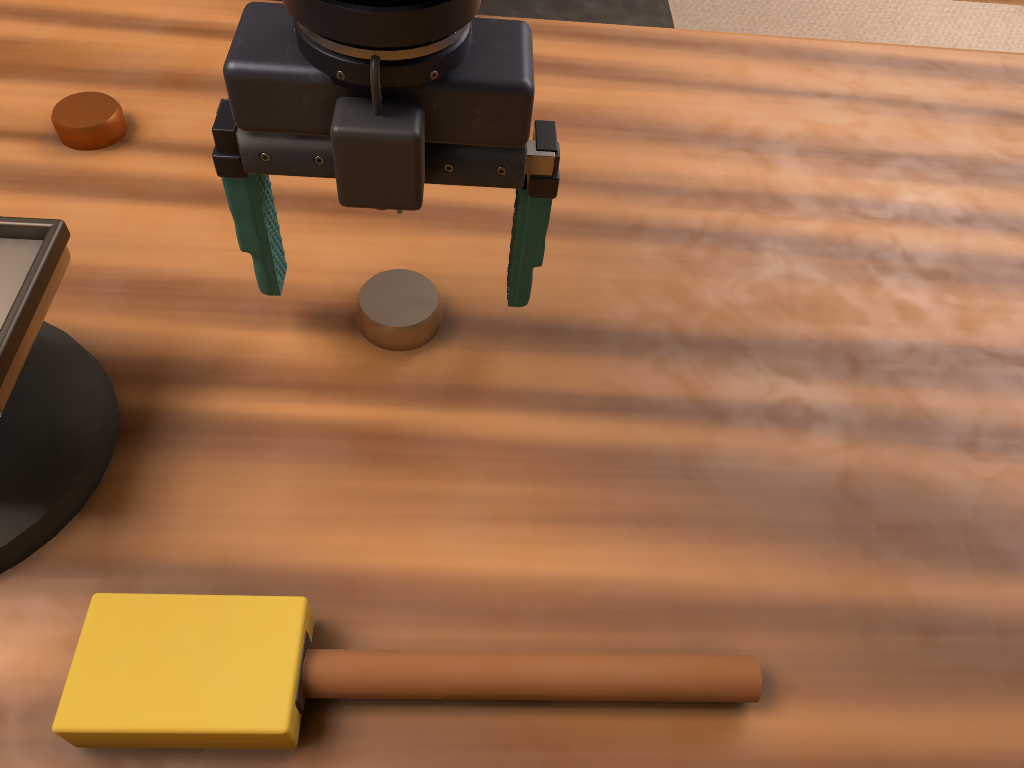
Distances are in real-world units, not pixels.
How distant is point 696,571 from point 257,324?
249 millimetres

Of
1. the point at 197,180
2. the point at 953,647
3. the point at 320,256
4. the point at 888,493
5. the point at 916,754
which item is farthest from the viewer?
the point at 197,180

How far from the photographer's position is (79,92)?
1.628ft

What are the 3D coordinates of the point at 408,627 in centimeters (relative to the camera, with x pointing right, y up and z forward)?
(-4.2, -10.0, 33.1)

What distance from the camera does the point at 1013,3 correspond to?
2.25 meters

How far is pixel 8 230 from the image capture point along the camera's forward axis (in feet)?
1.11

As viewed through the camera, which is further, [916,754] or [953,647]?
[953,647]

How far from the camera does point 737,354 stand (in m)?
0.43

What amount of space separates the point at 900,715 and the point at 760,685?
65 millimetres

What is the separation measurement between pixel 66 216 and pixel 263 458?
0.667ft

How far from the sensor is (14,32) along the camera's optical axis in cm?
55.3

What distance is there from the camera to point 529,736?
1.016 feet

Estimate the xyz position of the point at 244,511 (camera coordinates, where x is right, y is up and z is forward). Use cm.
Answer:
(-11.8, -5.6, 35.6)

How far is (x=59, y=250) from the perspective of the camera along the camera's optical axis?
33.8cm

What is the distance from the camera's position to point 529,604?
1.119 feet

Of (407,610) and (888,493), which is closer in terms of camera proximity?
(407,610)

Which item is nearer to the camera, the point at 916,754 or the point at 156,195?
the point at 916,754

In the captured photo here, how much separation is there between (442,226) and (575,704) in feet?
0.90

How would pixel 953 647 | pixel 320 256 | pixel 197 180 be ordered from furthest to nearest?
1. pixel 197 180
2. pixel 320 256
3. pixel 953 647

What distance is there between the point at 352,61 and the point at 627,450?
0.699ft

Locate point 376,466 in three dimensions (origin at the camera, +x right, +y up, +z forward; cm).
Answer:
(-6.3, -3.8, 37.5)

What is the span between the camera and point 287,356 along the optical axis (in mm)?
408

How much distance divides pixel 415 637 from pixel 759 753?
5.57 inches
